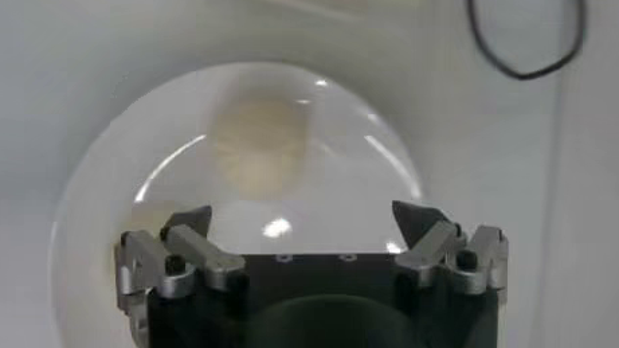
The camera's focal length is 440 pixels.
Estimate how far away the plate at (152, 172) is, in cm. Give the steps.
Actual size ≈ 28.7 cm
Edge pixels: (50, 253), (388, 126)
Size in pixels = sqrt((388 - 50)^2 + (253 - 126)^2) = 361 px
Distance from the camera = focal length * actual size / size in pixels = 440 * 28.7 / 361 = 35.0 cm
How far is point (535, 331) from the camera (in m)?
0.456
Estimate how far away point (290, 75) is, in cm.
37.4
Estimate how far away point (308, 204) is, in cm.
39.1
